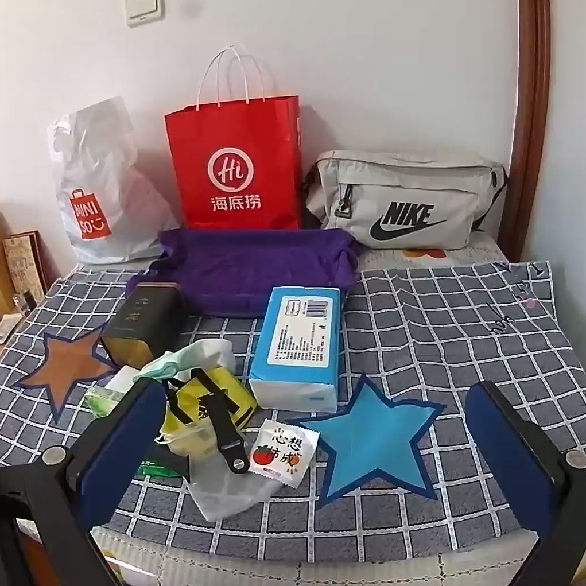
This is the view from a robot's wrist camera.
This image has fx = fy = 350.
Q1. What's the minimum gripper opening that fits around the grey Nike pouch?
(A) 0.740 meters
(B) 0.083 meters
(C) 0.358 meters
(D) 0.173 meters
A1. (D)

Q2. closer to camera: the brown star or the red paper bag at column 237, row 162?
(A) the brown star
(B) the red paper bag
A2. (A)

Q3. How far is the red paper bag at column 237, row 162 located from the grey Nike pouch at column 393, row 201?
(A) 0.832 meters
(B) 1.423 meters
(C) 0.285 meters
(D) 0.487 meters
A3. (C)

